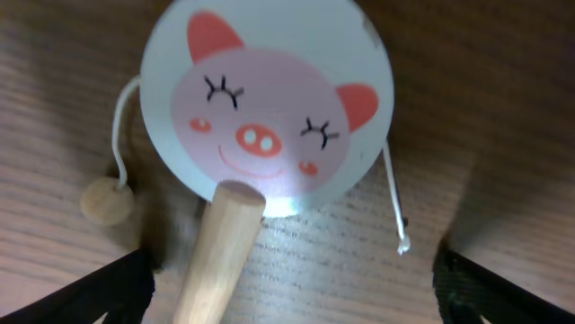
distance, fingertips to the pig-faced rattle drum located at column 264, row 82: 6cm
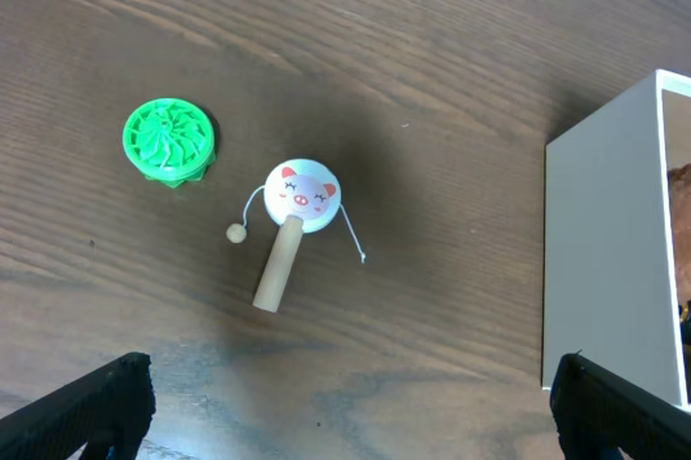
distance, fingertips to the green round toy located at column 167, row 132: 21cm
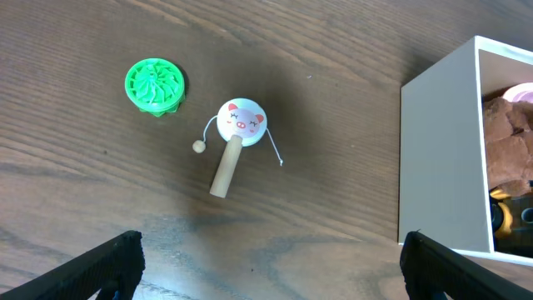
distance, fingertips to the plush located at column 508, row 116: 29cm
